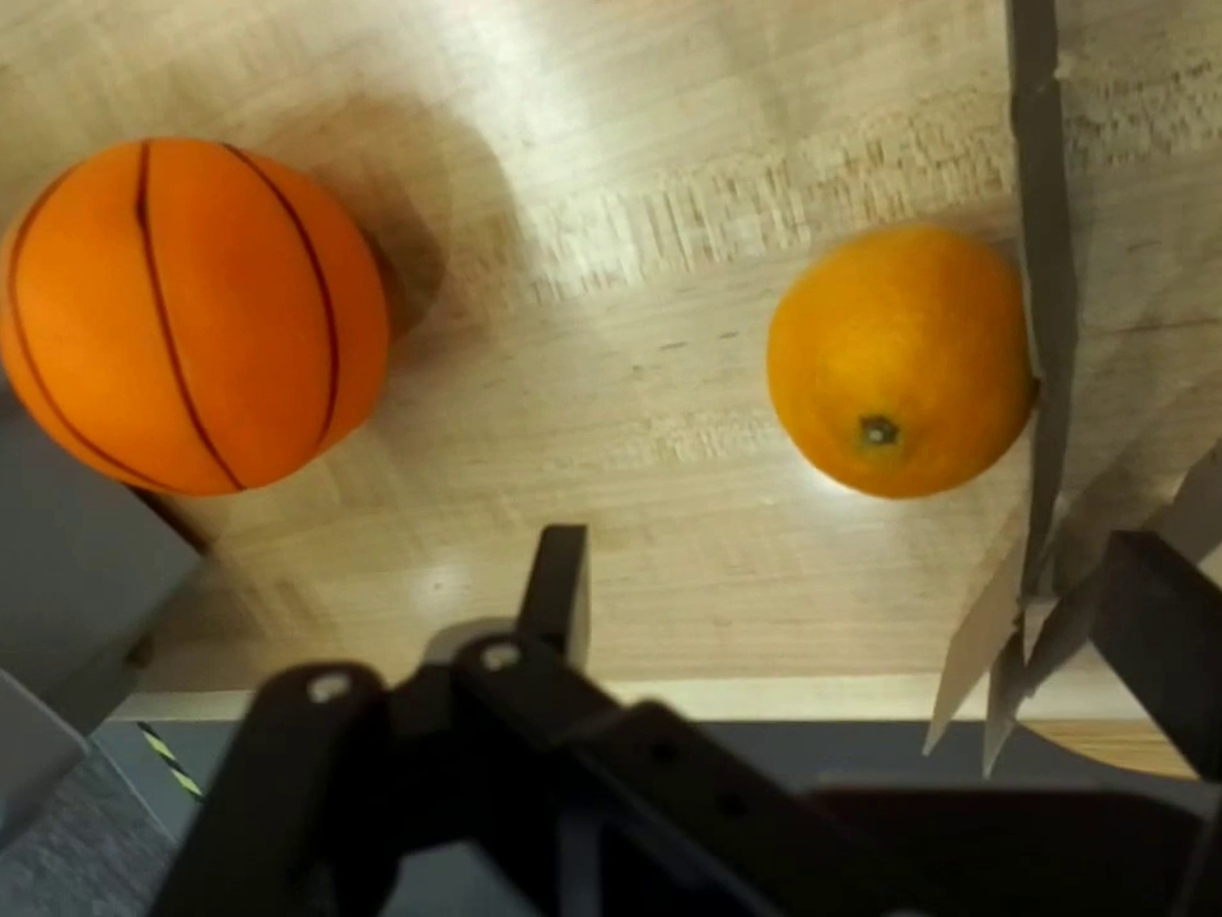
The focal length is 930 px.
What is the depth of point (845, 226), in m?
0.215
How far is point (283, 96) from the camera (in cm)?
25.0
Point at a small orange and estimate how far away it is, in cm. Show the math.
Pixel: (896, 361)
Edge pixels: (879, 231), (917, 496)
Size in the image = √((917 − 879)² + (496 − 231)²) = 268 px
Physical size ≈ 5.3 cm
Distance from the camera = focal length × physical size / size in the image = 930 × 5.3 / 268 = 18.4 cm
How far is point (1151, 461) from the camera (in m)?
0.219
